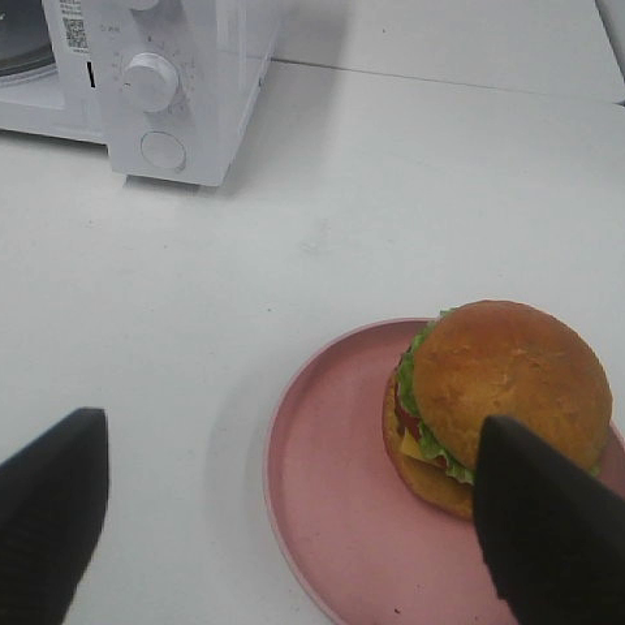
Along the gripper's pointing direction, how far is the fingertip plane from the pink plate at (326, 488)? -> 19.7cm.
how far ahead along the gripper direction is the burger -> 15.0cm.
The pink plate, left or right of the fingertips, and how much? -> 1.9cm right.
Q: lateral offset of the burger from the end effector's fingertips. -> 9.4cm right.
